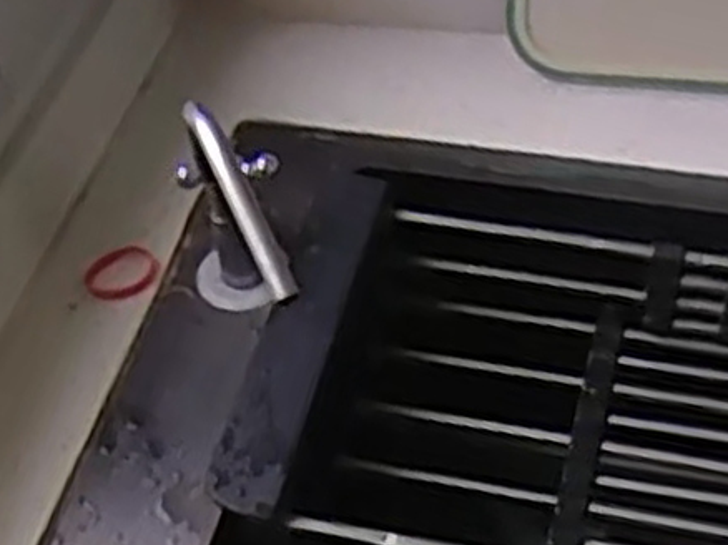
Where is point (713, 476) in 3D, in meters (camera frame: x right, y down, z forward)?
(0.168, 0.098, 0.572)

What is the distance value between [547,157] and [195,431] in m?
0.226

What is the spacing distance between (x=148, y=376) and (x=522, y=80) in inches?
9.85

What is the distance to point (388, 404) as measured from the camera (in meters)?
0.615

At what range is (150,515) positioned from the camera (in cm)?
49.7

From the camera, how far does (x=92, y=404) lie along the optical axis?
53.7cm

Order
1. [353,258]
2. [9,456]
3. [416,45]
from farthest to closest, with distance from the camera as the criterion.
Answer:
[416,45] → [353,258] → [9,456]

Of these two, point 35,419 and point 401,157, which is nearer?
point 35,419

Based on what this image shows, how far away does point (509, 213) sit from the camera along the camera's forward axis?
60.3cm

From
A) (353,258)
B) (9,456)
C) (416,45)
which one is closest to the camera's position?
(9,456)

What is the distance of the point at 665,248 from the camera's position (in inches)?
23.05

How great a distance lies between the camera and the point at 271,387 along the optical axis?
52.7cm

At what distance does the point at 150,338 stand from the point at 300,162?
0.421ft

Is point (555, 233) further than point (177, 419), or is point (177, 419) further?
point (555, 233)

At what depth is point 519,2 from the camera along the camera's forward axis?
0.625m

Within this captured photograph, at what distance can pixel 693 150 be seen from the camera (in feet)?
1.989

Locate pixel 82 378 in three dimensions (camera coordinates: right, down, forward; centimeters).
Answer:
(-12.5, 4.8, 54.7)

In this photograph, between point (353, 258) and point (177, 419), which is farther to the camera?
point (353, 258)

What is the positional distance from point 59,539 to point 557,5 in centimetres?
34.9

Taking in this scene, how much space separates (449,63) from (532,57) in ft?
0.149

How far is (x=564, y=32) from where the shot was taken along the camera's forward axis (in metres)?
0.630

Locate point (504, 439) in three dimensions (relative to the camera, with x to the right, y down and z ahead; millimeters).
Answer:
(70, 83, 598)

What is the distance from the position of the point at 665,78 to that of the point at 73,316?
0.322 metres
